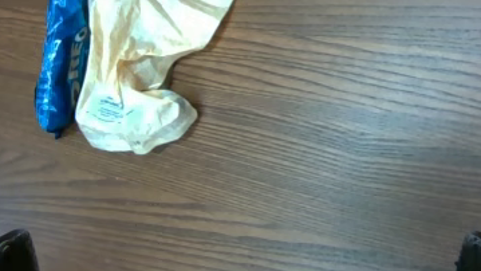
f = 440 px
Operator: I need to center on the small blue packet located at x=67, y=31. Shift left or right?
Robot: Left
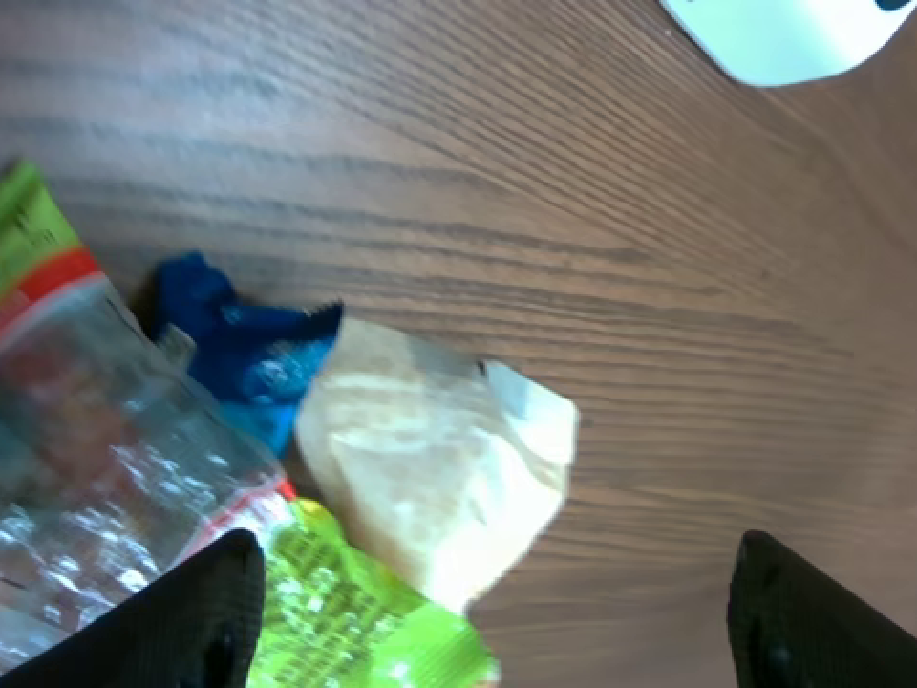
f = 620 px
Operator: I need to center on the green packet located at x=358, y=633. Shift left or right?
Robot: Left
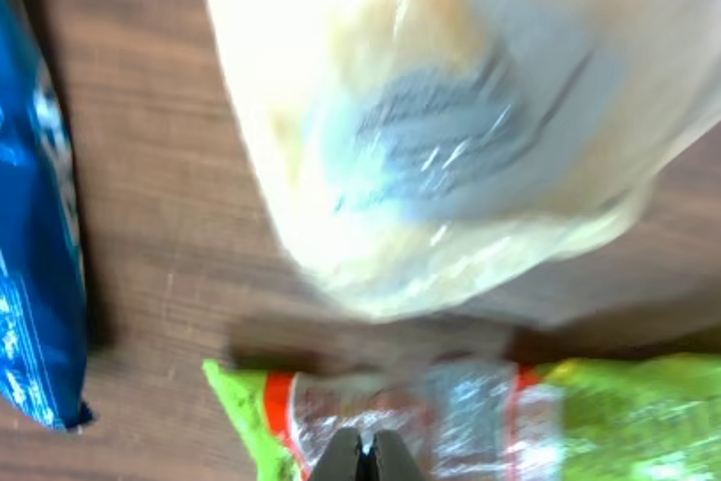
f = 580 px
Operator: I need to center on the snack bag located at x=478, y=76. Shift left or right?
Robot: Right
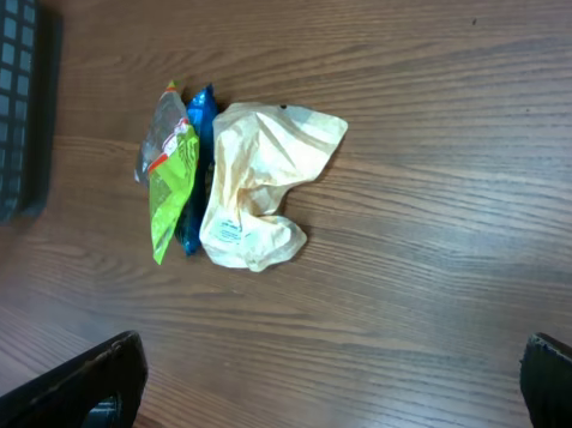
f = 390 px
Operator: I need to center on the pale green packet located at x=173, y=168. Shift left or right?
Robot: Left
